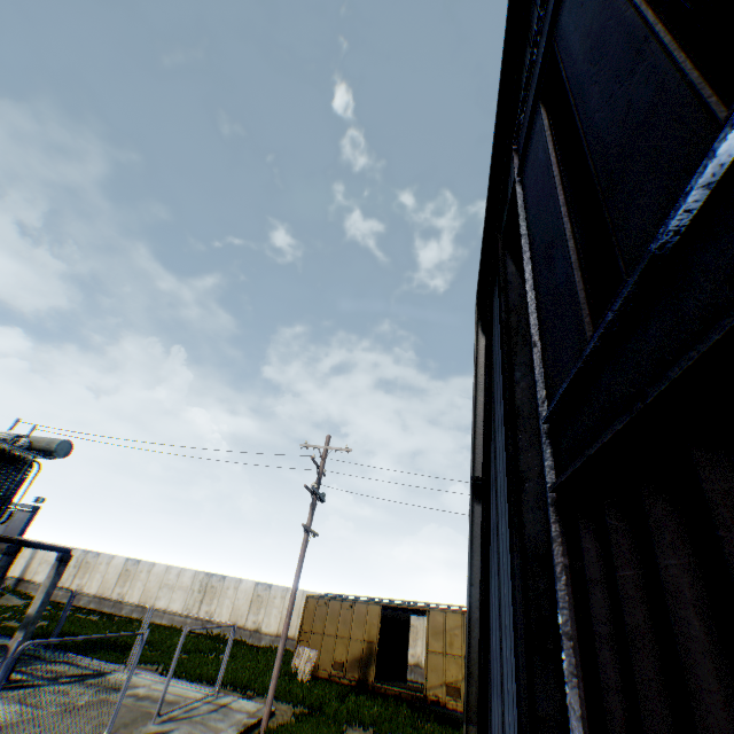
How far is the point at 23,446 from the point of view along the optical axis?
14.7 metres

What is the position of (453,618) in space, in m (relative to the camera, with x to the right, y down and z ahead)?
(3.94, 11.46, 16.70)

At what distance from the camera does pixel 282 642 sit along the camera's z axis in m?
12.4

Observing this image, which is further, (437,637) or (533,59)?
(437,637)

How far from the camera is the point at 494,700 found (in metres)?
6.32

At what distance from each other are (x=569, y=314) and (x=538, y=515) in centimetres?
314

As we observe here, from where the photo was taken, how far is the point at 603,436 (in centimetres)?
237

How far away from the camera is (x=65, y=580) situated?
94.1 ft

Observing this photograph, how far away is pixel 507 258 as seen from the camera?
789 cm

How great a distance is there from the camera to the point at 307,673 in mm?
18172

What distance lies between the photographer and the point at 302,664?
61.1ft

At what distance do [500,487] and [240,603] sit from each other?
26.9 m

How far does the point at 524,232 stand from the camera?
534cm

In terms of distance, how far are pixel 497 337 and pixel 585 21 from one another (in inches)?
230

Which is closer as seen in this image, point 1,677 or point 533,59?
point 533,59

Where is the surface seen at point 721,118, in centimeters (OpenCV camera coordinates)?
(154, -108, 160)

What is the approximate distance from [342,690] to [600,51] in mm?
21177

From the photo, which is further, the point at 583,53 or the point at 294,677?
the point at 294,677

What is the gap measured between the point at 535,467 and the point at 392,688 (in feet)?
55.1

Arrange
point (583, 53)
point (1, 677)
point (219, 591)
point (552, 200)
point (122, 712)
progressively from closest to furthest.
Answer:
point (583, 53) < point (552, 200) < point (1, 677) < point (122, 712) < point (219, 591)

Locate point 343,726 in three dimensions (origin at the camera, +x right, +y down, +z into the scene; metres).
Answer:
(-0.84, 12.83, 13.09)

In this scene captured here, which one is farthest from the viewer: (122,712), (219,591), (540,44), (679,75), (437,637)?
(219,591)

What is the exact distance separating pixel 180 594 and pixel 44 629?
9341mm
